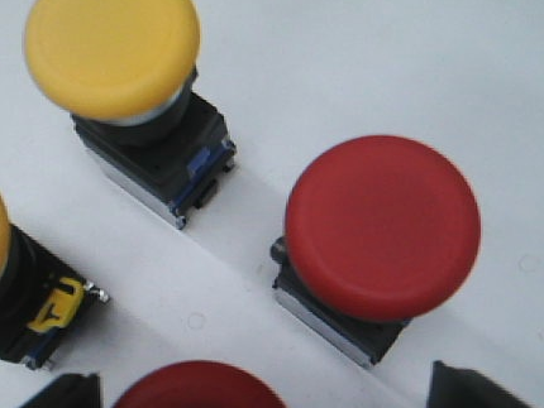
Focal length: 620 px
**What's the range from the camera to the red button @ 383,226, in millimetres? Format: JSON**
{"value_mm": 121}

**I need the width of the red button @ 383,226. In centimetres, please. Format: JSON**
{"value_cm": 4}

